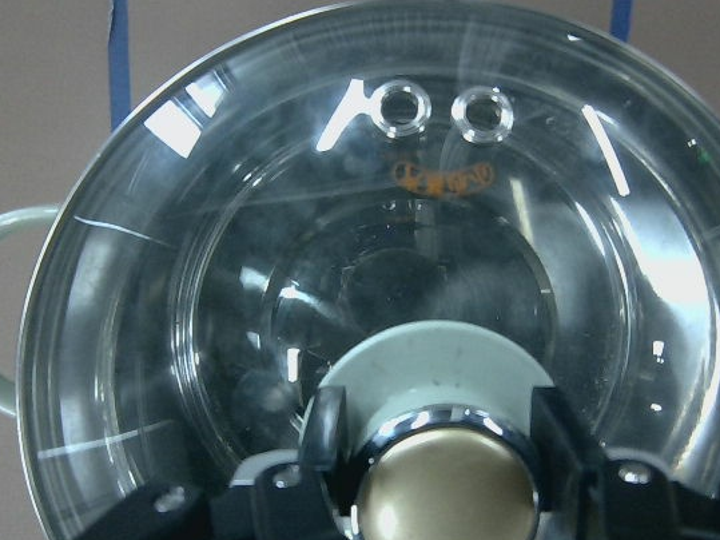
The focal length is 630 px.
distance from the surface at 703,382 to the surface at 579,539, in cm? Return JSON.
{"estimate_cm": 9.9}

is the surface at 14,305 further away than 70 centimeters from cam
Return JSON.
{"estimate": false}

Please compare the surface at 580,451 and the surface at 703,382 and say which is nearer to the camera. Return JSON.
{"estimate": "surface at 580,451"}

